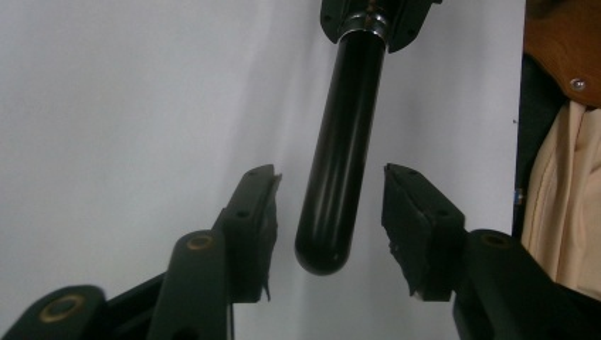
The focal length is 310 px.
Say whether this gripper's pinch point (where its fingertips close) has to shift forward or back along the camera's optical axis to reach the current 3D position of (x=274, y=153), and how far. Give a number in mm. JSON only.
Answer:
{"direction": "forward", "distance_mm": 36}

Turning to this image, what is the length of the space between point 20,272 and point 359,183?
0.456 ft

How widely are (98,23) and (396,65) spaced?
5.98 inches

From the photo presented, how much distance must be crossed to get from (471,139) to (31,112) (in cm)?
21.4

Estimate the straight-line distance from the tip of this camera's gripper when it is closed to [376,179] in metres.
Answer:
0.050

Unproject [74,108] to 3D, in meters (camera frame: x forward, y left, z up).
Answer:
(0.138, 0.103, 0.028)

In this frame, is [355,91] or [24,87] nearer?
[355,91]

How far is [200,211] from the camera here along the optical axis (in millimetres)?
139

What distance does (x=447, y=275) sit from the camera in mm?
72

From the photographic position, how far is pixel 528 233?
0.742 ft

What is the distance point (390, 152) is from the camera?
15.8cm

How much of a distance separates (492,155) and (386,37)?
3.99 inches

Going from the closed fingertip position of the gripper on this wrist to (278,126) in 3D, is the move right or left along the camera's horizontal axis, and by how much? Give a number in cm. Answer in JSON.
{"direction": "left", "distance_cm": 2.1}

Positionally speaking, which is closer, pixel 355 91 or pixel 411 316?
pixel 355 91

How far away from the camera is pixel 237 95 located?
0.151m

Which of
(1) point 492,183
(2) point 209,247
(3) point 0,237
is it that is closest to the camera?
(2) point 209,247

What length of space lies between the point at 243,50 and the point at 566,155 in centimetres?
23.4

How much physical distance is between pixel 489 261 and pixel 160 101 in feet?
0.469

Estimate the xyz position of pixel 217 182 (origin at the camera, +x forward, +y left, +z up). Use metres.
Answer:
(0.142, 0.039, -0.006)

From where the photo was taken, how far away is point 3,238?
0.125 metres

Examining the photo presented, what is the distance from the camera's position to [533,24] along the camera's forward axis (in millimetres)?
230

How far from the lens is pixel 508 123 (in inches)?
6.74

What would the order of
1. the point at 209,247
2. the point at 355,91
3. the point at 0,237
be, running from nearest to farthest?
the point at 209,247 < the point at 355,91 < the point at 0,237

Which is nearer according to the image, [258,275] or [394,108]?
[258,275]

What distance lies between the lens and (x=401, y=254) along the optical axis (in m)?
0.087

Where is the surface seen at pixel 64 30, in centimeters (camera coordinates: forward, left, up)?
(14.4, 11.2, 6.6)

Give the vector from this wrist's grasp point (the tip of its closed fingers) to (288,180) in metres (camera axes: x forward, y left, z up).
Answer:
(0.034, 0.016, 0.002)
